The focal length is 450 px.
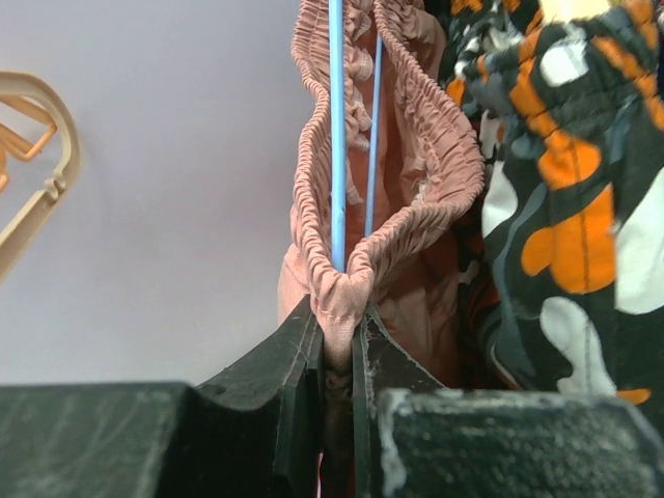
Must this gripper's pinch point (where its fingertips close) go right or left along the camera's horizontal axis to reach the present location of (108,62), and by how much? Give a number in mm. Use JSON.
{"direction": "left", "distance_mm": 182}

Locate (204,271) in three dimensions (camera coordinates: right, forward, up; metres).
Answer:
(-0.141, 0.511, -0.025)

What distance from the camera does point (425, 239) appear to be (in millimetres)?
146

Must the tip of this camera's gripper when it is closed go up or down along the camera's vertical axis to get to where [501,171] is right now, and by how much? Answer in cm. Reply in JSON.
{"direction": "up", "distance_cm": 4.3}

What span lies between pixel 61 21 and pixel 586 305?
0.396m

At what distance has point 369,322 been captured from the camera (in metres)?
0.113

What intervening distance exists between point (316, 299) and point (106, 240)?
37.7cm

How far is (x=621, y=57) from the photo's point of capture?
0.107 meters

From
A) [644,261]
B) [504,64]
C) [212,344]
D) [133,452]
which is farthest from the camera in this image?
[212,344]

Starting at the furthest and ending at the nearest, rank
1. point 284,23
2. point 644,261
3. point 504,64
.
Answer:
1. point 284,23
2. point 504,64
3. point 644,261

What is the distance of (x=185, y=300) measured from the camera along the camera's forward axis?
1.674 feet

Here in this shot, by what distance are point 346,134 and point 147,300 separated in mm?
387

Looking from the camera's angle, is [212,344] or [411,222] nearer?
[411,222]

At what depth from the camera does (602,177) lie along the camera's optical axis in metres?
0.106

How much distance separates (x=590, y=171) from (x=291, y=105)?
414mm

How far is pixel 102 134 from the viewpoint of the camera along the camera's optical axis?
38.9cm

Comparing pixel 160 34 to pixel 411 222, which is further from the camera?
pixel 160 34

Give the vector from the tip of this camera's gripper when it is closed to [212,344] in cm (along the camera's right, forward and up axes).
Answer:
(-15.1, 41.3, -10.0)

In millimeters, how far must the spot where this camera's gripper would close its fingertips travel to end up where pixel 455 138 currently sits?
76

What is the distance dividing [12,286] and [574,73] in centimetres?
45.0

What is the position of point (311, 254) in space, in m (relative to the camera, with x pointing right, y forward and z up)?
(-0.005, 0.120, -0.002)

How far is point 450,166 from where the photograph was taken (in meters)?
0.167

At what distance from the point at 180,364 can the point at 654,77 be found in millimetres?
541

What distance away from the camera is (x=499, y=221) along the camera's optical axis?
0.142 meters

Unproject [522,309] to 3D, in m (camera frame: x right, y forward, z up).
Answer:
(0.056, 0.128, -0.018)

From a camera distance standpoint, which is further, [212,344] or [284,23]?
[212,344]

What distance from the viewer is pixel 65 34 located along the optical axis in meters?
0.345
